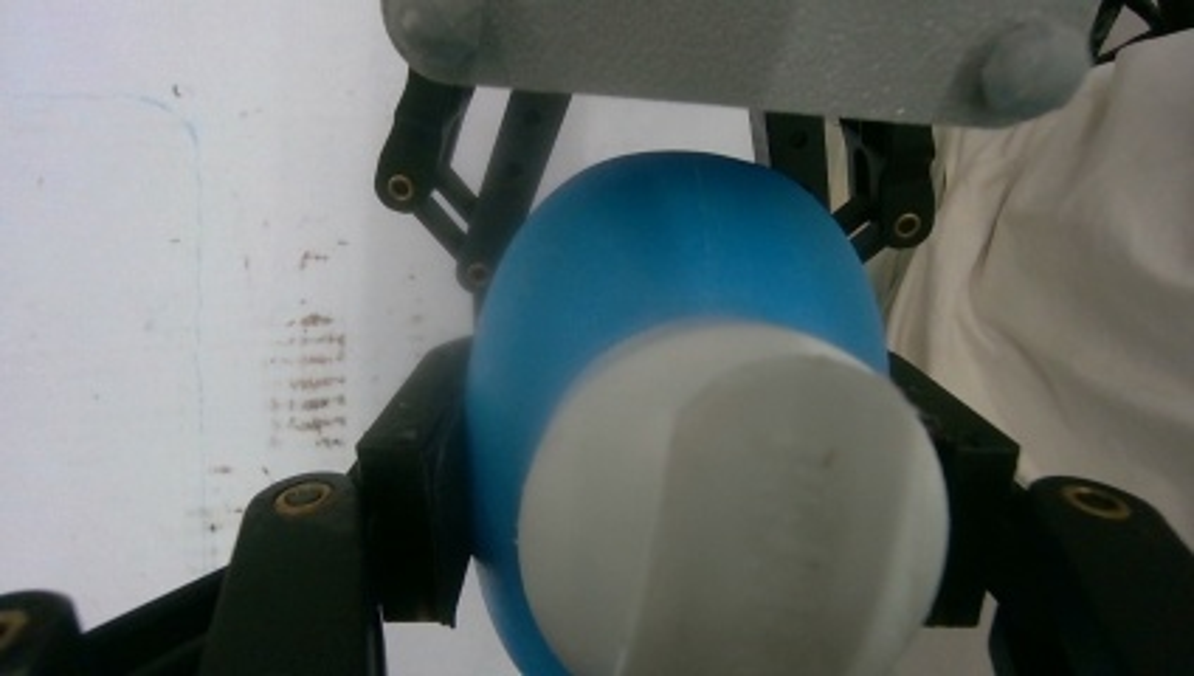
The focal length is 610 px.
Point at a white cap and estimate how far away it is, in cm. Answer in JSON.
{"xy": [736, 519], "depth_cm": 5.5}
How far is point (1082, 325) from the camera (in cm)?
36.7
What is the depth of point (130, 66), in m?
0.32
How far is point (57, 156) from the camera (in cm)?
32.3
